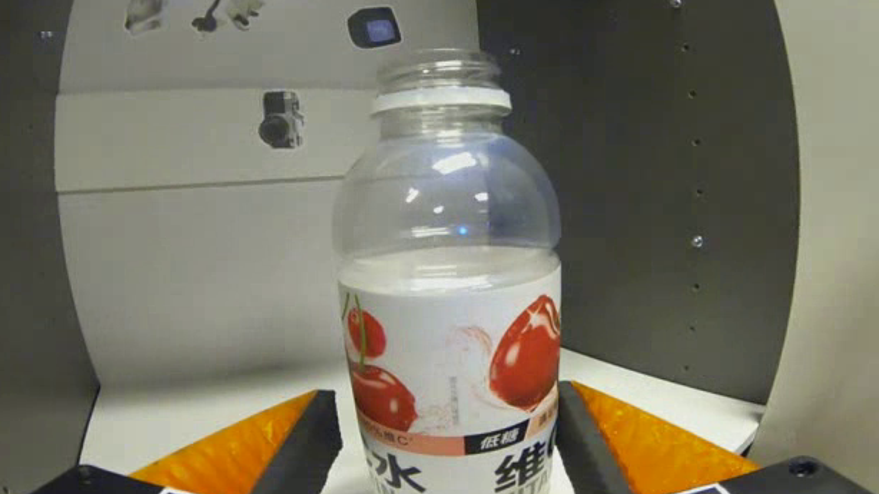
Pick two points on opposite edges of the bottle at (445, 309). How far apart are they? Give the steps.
Real size: about 5.6 cm
Edge pixels: (341, 318), (558, 301)
Apparent size = sqrt((558 - 341)^2 + (318 - 301)^2) = 218 px
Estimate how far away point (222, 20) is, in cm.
30.0
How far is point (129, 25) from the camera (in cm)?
26.3
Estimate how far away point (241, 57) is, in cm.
30.8
